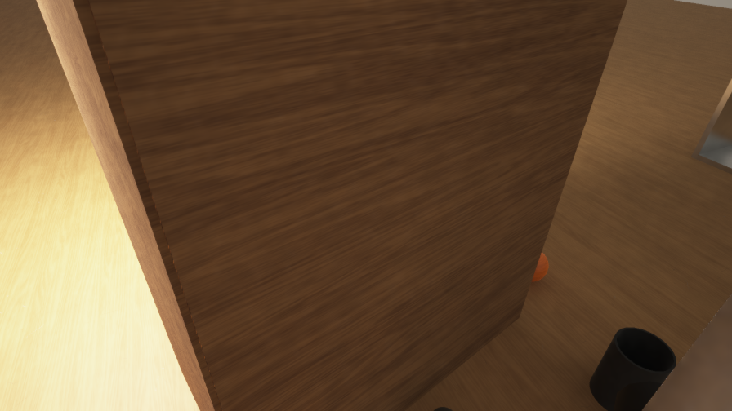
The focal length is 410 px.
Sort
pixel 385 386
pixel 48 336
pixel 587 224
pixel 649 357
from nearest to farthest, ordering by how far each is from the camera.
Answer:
pixel 385 386 < pixel 649 357 < pixel 48 336 < pixel 587 224

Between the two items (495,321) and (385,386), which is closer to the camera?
(385,386)

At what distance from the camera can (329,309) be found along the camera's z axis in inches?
14.00

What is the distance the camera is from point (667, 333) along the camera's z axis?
70.1cm

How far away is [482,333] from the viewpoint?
0.639m

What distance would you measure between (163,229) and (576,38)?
41.0 centimetres

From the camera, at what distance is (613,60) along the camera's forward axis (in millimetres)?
2178

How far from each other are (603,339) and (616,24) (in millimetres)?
502

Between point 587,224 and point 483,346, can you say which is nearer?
point 483,346

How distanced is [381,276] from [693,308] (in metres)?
0.699

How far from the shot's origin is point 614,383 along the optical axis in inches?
22.14

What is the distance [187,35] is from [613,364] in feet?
2.070

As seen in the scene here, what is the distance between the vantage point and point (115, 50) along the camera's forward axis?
174 millimetres

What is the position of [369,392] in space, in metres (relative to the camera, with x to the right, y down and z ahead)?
(0.004, 0.220, 0.481)

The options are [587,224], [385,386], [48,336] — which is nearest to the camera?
[385,386]

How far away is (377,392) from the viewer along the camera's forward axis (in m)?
0.496

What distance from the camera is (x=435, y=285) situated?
461 millimetres

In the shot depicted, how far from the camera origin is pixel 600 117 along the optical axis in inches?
59.37

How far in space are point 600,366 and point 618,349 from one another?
57 millimetres

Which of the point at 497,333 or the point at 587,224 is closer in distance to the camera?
the point at 497,333

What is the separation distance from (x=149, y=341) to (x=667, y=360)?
767 mm

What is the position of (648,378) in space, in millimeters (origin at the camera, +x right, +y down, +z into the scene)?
(363, 223, 528)

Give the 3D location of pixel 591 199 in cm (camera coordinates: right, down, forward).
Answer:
(57.4, -1.6, 104.8)
